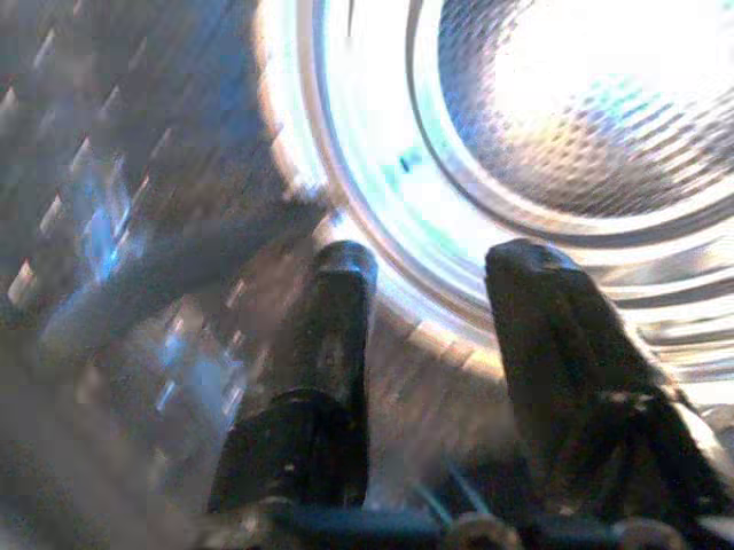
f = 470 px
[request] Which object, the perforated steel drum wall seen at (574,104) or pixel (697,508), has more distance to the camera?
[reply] the perforated steel drum wall seen at (574,104)
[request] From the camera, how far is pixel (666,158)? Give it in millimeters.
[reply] 426 millimetres
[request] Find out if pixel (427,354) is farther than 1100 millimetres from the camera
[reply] no
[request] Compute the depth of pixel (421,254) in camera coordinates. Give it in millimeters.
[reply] 503 millimetres
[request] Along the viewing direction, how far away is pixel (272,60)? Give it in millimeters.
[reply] 449 millimetres
